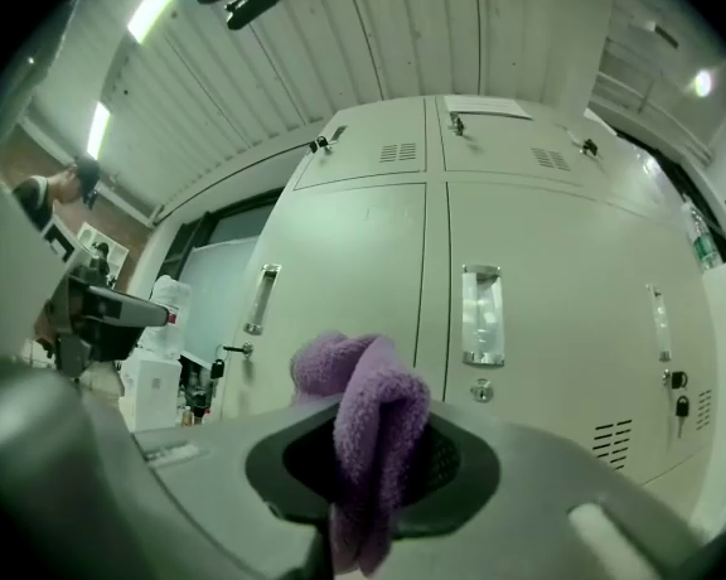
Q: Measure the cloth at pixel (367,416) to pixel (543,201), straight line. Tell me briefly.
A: Close to 0.340 metres.
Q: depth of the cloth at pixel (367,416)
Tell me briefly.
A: 0.062 metres or so.
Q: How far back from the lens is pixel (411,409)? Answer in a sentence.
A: It's roughly 0.064 metres from the lens.
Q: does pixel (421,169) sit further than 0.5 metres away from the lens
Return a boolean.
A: False
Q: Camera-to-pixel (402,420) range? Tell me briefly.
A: 0.064 metres or so.
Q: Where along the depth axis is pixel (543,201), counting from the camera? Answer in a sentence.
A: Its depth is about 0.194 metres.
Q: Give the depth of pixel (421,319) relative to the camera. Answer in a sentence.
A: It's roughly 0.190 metres from the lens.
